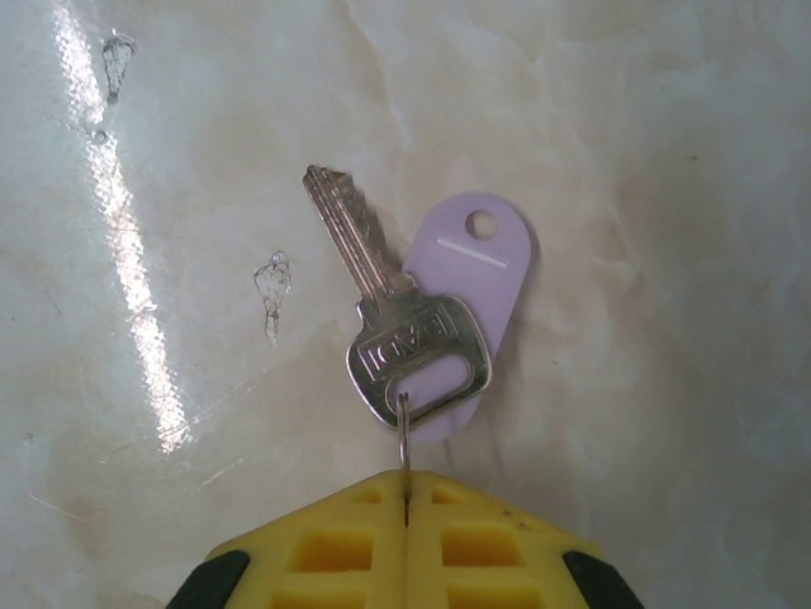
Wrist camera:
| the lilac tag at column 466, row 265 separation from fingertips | 4.6 cm. |
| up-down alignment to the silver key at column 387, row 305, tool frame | Up: 3.0 cm. |
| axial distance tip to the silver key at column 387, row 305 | 2.0 cm. |
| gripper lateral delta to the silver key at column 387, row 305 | Left: 0.4 cm. |
